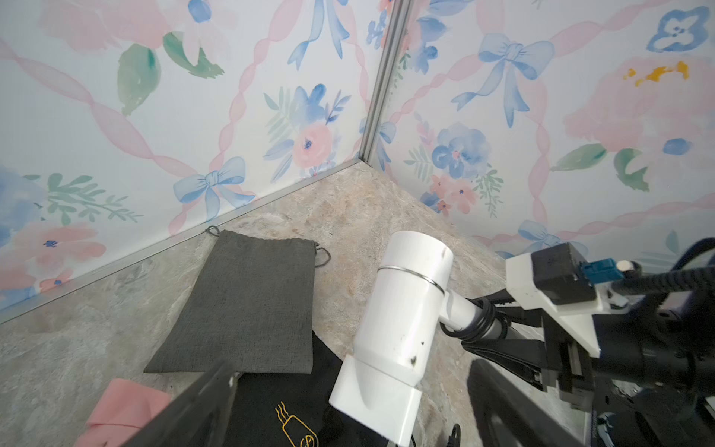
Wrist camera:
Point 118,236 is 2.9 cm above the work surface.
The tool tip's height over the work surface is 31.4 cm.
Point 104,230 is 4.9 cm above the work surface.
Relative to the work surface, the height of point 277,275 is 2.1 cm.
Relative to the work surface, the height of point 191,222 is 0.0 cm.
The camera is 41.4 cm above the work surface.
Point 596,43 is 41.7 cm above the work surface.
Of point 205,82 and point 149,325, point 149,325 is lower.
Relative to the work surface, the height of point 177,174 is 10.4 cm.
